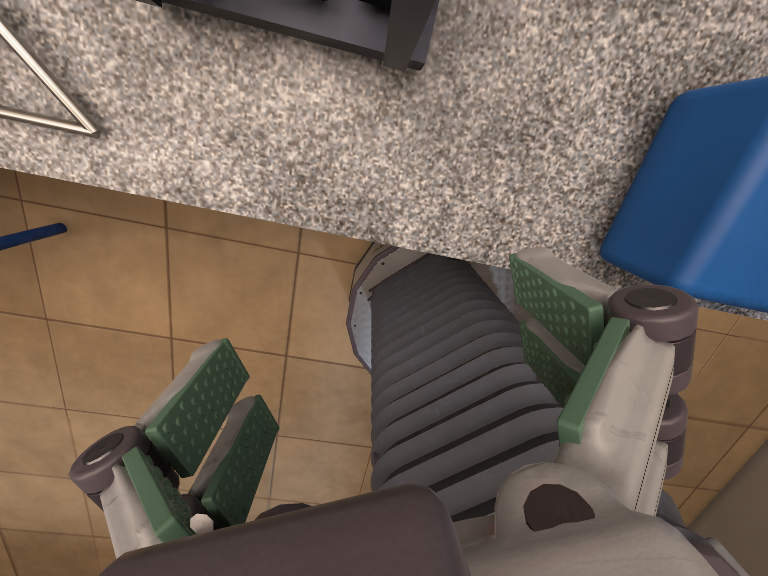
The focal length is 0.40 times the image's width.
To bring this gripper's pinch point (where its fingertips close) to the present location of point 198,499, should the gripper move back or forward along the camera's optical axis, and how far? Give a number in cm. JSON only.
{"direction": "back", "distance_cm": 3.0}

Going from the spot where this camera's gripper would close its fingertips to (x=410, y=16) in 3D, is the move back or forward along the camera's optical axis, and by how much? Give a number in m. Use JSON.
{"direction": "forward", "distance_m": 0.038}

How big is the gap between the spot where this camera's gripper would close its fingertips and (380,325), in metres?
0.606

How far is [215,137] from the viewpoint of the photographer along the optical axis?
329 millimetres

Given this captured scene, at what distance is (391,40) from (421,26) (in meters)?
0.041

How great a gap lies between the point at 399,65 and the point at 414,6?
121 mm

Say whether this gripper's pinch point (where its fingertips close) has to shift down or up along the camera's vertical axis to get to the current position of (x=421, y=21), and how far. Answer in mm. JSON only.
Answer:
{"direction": "up", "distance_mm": 169}

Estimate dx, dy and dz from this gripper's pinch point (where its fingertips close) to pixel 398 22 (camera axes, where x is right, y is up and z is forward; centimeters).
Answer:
(0.9, 17.6, 5.0)

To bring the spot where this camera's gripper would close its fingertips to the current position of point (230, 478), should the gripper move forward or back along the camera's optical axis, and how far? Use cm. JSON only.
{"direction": "back", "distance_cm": 2.5}

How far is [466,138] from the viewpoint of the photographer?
1.109 feet

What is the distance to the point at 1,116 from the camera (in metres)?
0.306

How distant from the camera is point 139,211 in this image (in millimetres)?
1086

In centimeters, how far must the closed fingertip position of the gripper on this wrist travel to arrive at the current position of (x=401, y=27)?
18.7

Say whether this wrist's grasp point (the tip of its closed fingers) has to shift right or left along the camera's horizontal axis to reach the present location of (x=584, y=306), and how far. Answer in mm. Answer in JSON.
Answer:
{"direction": "right", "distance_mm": 50}

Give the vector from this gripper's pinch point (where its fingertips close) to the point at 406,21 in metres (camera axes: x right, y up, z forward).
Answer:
(0.013, 0.173, 0.046)

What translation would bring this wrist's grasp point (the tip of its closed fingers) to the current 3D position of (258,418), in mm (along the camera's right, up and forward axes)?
(-51, -28, 0)

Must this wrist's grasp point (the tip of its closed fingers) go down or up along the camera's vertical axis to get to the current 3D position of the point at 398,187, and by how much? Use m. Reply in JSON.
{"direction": "up", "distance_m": 0.135}

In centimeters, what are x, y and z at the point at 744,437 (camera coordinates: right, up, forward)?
(180.6, -74.9, 162.3)

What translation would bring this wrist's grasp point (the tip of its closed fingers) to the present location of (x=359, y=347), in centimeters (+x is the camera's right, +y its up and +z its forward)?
(-7.7, -16.3, 89.2)
